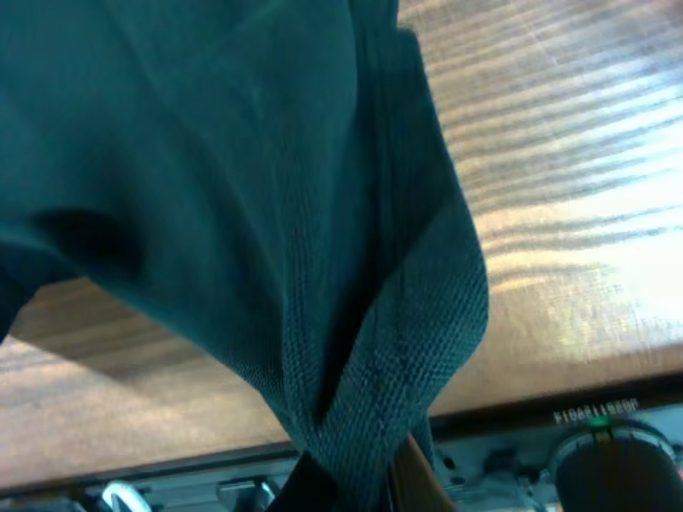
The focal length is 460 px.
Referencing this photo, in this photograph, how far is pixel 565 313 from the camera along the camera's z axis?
9.86 inches

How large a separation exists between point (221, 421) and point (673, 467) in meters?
0.288

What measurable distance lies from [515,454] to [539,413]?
34 millimetres

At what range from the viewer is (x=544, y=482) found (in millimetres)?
271

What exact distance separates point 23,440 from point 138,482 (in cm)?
11.6

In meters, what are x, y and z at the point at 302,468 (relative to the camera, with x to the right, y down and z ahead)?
(-0.005, 0.030, 0.066)

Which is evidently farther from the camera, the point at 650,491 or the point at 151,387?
the point at 151,387

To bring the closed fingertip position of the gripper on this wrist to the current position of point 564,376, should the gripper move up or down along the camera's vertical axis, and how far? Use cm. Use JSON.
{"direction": "down", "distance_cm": 3.8}

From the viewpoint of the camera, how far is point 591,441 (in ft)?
0.784

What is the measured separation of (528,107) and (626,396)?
18.6 centimetres

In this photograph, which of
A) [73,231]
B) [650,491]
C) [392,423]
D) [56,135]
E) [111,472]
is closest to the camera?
[392,423]

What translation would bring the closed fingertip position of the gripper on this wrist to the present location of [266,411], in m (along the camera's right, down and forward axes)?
(-0.058, 0.077, 0.239)

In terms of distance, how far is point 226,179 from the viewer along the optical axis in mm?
244

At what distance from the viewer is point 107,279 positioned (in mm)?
289

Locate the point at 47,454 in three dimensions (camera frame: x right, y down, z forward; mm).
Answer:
(-252, 171, 411)

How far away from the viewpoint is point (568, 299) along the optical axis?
0.246 meters

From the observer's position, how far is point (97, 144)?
0.258 metres

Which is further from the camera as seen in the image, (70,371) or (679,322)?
(70,371)

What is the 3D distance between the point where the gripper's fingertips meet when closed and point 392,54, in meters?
0.165

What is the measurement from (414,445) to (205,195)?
0.682 ft

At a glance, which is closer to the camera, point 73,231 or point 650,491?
point 650,491

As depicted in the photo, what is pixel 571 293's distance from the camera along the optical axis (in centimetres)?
24.4

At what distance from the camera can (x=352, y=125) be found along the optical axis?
0.204m

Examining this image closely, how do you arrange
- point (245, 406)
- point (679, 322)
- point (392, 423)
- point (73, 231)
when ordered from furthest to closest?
point (245, 406)
point (73, 231)
point (679, 322)
point (392, 423)

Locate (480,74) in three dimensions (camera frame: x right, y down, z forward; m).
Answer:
(0.063, -0.082, 0.204)

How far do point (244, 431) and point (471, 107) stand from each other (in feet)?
0.906

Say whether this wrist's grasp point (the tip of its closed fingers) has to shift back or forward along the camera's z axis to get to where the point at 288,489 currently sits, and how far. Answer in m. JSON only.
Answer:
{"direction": "back", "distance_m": 0.034}
